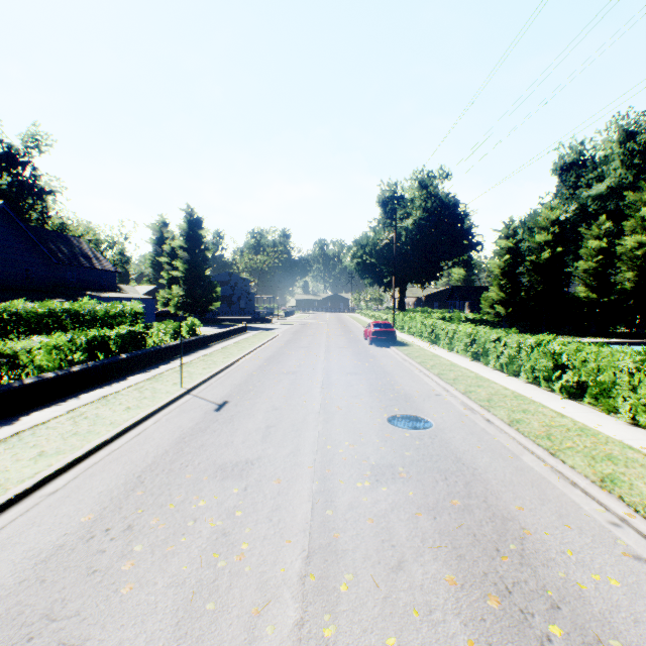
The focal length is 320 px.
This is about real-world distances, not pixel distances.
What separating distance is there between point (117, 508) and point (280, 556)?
261cm

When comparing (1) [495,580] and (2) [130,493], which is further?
(2) [130,493]

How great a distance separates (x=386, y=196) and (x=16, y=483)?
54705 mm

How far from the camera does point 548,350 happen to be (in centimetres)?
1085

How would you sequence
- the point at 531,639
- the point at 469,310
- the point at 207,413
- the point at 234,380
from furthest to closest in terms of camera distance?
the point at 469,310, the point at 234,380, the point at 207,413, the point at 531,639

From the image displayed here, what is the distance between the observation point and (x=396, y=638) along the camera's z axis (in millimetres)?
2875

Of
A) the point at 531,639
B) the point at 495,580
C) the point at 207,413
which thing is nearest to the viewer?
the point at 531,639

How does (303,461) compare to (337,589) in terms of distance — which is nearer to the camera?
(337,589)

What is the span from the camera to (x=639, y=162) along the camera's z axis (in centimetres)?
3978

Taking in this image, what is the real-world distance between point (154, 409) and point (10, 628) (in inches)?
234

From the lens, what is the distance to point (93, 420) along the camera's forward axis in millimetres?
7793

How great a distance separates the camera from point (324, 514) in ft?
14.9

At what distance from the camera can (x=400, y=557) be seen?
3.79m

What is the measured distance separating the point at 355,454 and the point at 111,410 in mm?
6598

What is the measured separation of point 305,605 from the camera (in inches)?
125

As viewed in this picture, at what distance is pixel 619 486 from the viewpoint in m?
5.16

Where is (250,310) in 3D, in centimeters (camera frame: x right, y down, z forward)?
(-1519, -266, 6800)

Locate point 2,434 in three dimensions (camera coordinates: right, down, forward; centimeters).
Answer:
(-689, 240, 694)

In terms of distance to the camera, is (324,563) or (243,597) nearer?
(243,597)

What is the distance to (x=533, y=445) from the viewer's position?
6.62 metres

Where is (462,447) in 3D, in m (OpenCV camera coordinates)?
(2.92, 2.60, 6.74)

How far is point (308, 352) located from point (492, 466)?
14.0 m

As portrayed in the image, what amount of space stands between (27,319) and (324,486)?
1761 centimetres
